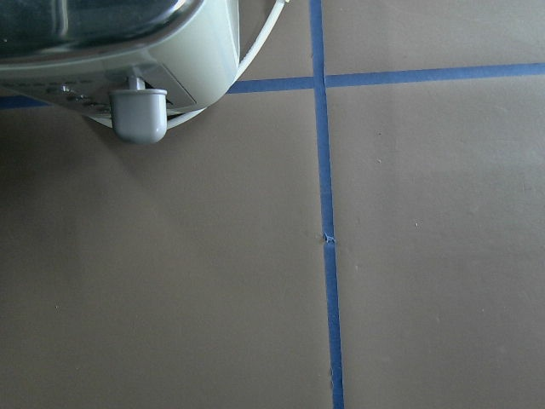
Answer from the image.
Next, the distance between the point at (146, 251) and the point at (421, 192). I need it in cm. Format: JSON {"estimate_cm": 24.4}
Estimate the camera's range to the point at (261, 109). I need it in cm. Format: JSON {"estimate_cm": 33.4}
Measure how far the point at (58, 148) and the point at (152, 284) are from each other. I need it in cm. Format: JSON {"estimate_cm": 13.9}
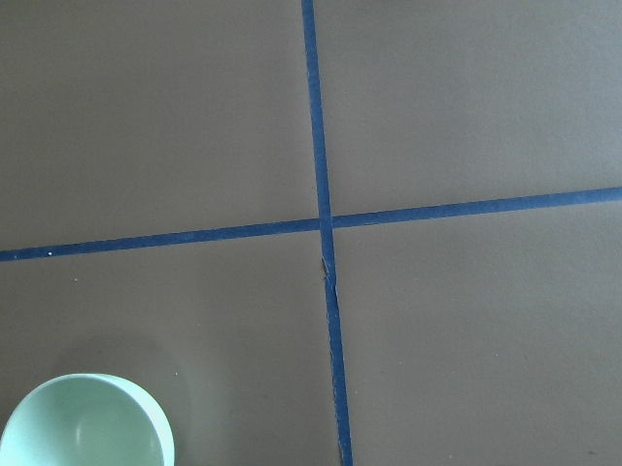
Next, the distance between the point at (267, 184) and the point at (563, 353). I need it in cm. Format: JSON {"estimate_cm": 27.1}
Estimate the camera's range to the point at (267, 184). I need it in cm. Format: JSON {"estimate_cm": 38.7}
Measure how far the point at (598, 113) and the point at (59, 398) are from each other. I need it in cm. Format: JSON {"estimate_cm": 48.7}
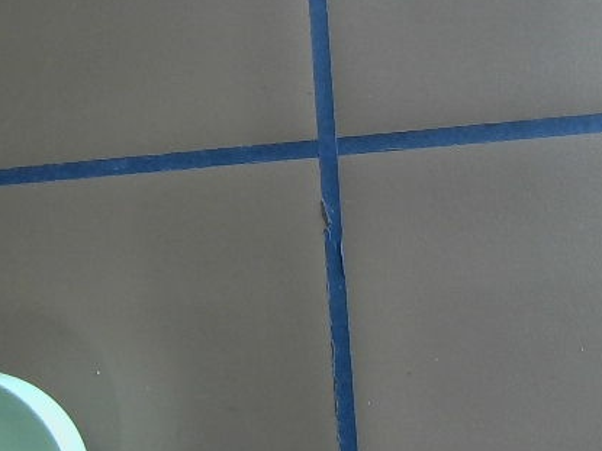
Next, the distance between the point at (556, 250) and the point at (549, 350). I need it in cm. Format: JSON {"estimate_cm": 5.2}
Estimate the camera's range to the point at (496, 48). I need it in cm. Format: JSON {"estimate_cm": 35.5}
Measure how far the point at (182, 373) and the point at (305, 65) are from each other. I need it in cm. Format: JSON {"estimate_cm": 18.5}
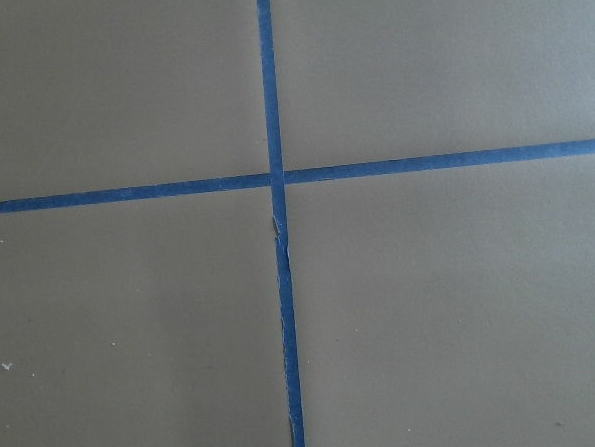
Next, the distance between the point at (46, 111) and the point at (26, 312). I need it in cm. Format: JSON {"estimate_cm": 16.2}
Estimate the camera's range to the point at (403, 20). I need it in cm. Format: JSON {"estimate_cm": 34.9}
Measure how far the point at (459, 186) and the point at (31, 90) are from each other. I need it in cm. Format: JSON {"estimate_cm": 34.7}
